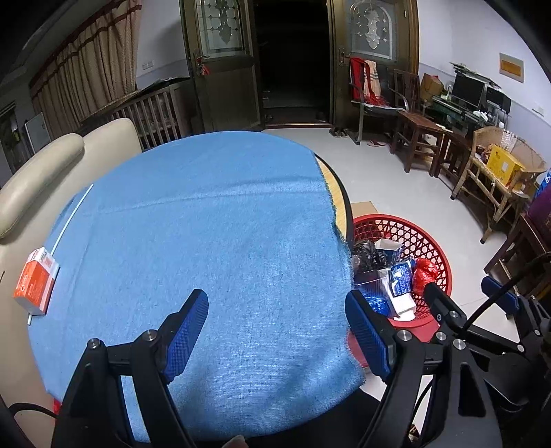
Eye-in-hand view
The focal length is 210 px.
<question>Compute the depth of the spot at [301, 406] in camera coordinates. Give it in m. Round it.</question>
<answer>roughly 0.16 m</answer>
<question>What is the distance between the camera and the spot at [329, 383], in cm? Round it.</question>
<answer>roughly 17 cm</answer>
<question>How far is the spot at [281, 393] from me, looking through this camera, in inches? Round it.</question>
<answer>roughly 7 in</answer>
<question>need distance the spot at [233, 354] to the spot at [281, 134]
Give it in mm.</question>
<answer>roughly 2484 mm</answer>
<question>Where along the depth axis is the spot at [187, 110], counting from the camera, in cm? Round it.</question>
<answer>roughly 176 cm</answer>
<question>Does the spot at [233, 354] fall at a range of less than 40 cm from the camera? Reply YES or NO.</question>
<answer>YES</answer>
